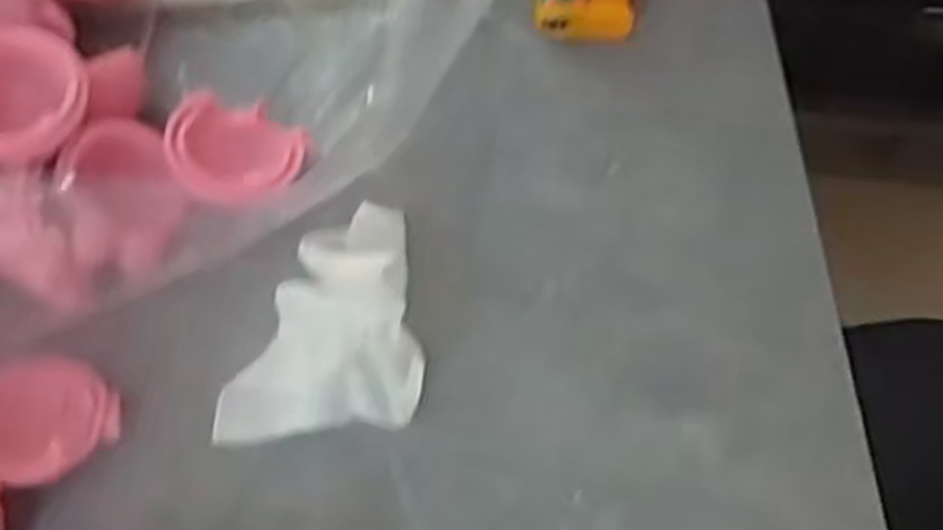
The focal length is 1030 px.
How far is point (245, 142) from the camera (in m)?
0.23
